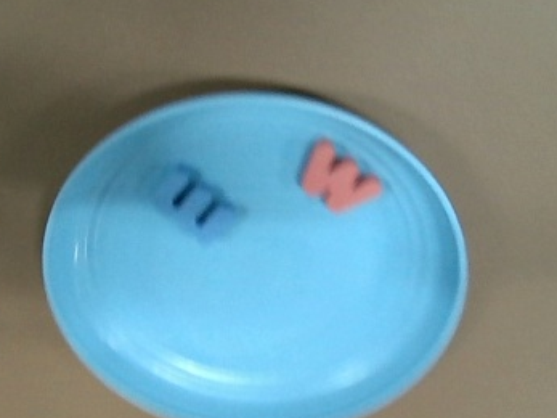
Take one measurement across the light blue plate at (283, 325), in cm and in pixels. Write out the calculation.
Actual size: about 19.2 cm
Edges: (44, 264), (466, 264)
Size in pixels = 466 - 44 = 422 px
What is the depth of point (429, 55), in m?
0.25
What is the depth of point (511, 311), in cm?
31.2
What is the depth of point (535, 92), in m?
0.25
